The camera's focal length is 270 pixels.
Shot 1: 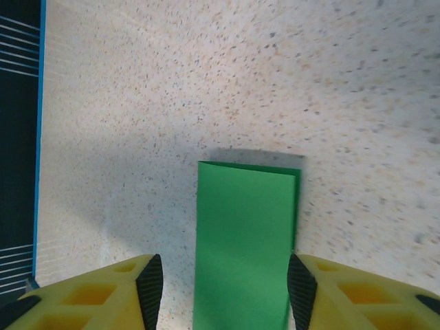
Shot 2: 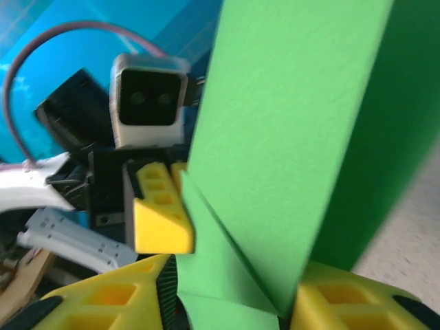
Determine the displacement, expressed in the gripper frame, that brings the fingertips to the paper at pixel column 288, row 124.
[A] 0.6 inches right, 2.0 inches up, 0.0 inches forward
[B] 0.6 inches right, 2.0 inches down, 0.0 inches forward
A
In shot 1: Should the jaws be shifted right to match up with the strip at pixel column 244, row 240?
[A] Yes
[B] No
A
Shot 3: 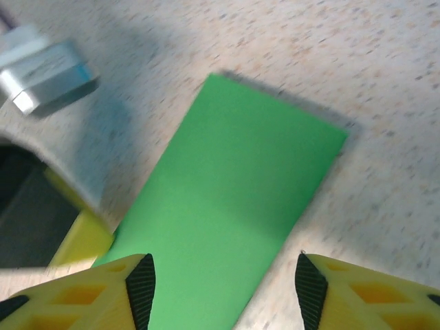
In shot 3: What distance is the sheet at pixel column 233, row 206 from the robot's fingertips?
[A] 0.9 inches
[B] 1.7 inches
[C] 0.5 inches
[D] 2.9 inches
D
